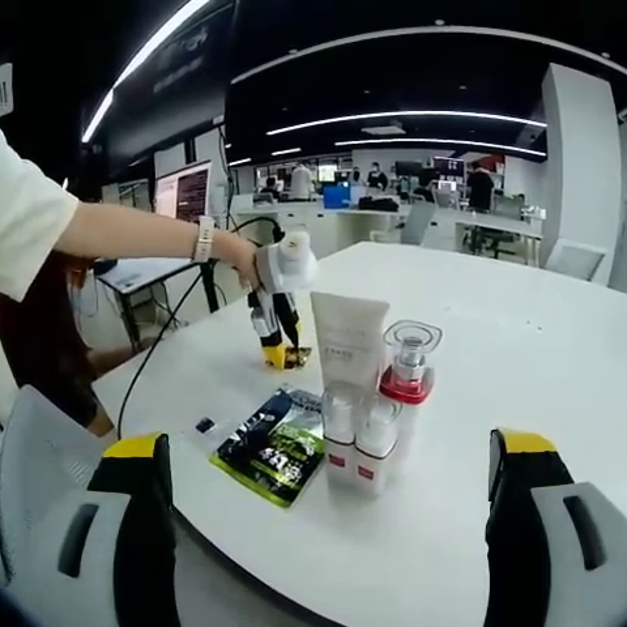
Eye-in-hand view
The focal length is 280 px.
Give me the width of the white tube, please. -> 5.2 centimeters
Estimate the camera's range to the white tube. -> 20.1 centimeters
